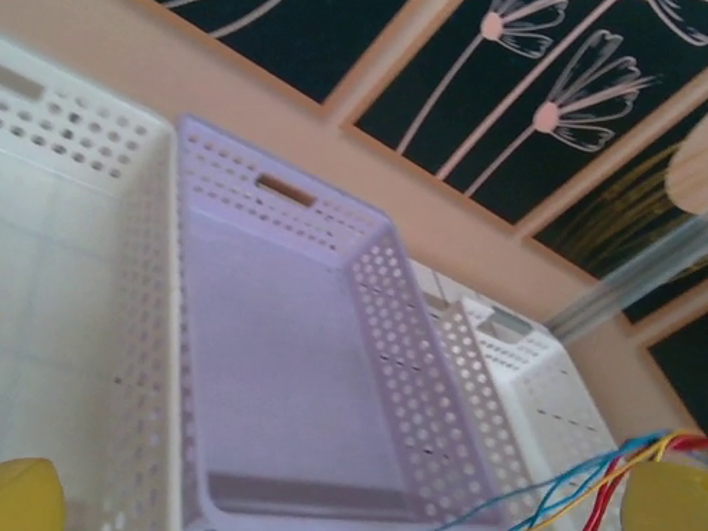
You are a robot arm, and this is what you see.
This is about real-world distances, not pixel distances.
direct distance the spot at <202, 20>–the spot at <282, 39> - 7.5 centimetres
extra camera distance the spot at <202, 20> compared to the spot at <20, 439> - 21.4 centimetres
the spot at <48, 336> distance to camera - 34.4 centimetres
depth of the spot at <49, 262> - 37.9 centimetres
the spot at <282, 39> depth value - 53.8 centimetres
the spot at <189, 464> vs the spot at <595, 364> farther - The spot at <595, 364>
